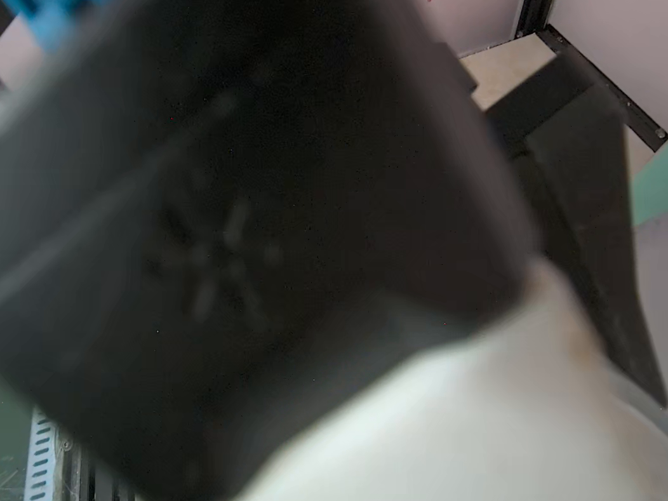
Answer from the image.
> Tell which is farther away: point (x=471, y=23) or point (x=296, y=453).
Point (x=471, y=23), I'd say.
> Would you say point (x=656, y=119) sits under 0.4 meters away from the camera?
Nope
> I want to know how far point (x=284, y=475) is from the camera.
About 0.051 meters.
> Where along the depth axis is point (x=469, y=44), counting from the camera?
That's 0.768 meters.
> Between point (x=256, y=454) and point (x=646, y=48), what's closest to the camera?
Pretty sure it's point (x=256, y=454).
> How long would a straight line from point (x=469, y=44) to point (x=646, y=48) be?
Close to 0.252 meters.
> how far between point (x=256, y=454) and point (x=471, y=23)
Roughly 0.815 meters in a straight line.
